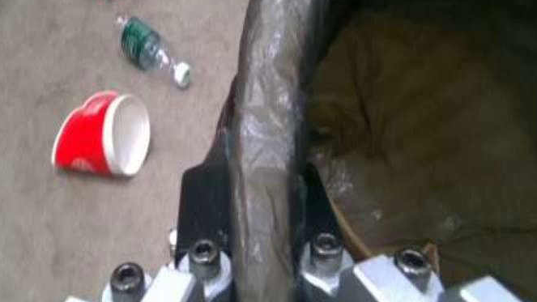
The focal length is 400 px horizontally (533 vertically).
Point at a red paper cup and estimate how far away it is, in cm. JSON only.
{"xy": [102, 139], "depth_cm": 59.1}
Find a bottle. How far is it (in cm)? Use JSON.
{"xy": [145, 50], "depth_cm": 78.6}
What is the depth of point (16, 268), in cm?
52.2
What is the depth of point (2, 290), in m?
0.498
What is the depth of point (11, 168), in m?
0.616
